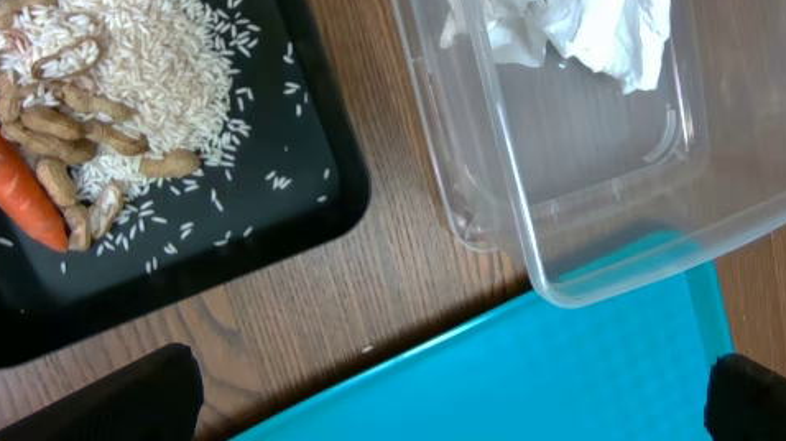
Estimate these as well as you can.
[request] Advance the TCP 100 millimetres along its approach direction: would it remain short of the teal tray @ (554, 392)?
[reply] Yes.
[request] To center the teal tray on the gripper's axis, what sideways and vertical motion is required?
[reply] 66 millimetres to the right, 207 millimetres down.
